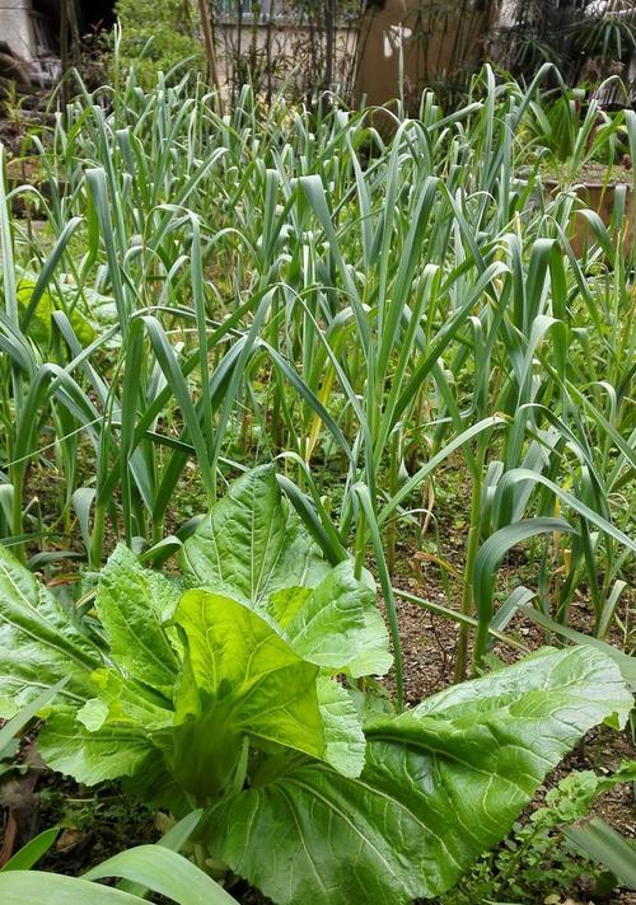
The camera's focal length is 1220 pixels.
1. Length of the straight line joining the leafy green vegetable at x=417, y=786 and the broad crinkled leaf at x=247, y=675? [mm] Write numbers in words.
one hundred fifty-six millimetres
